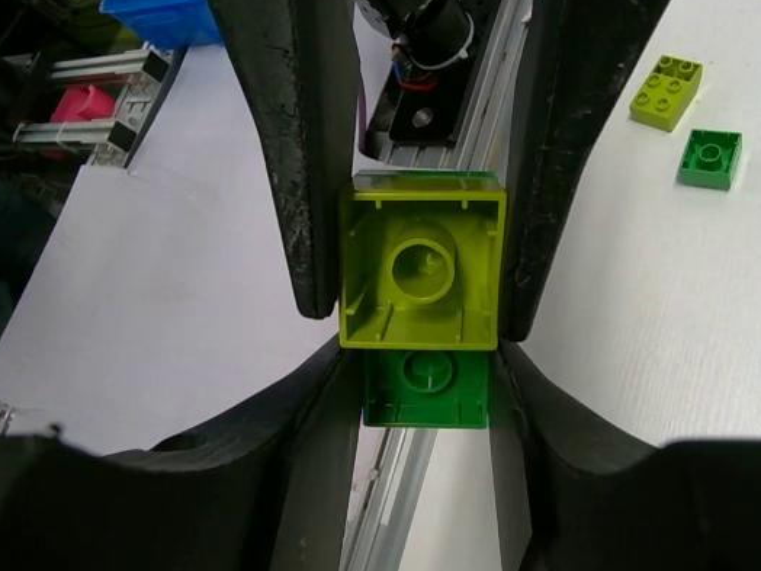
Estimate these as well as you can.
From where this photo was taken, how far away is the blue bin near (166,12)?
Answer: 27.4in.
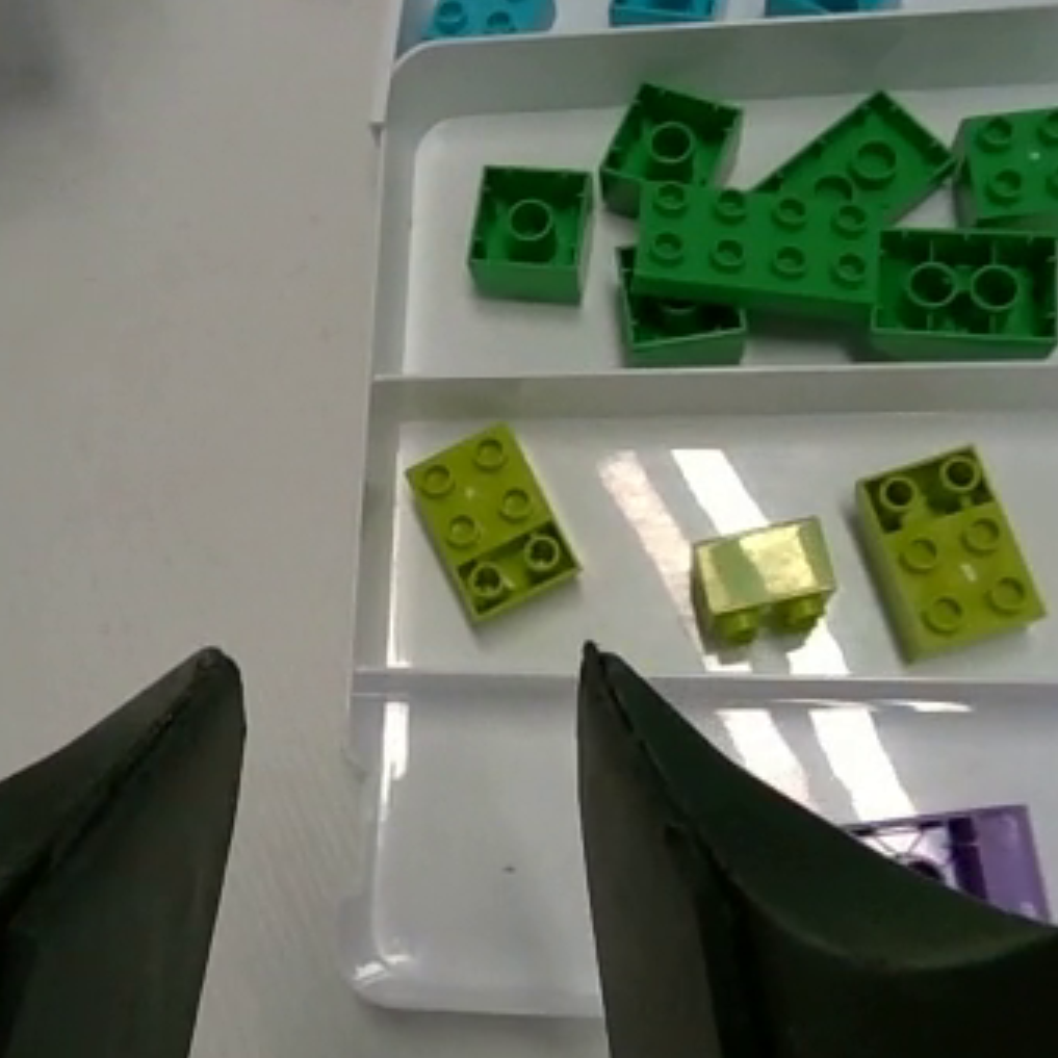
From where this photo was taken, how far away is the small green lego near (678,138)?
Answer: 13.8in.
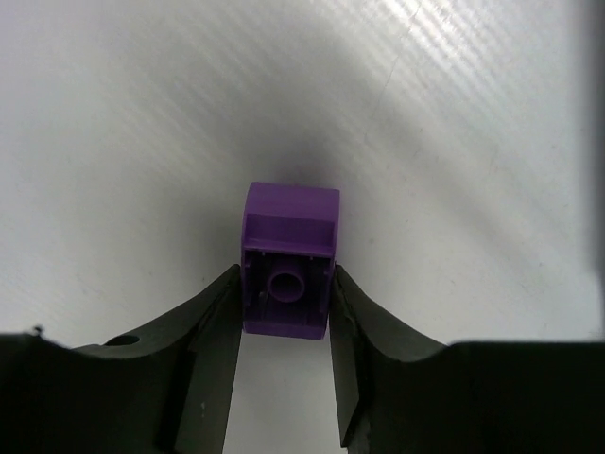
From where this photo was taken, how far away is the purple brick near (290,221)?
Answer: 4.6in.
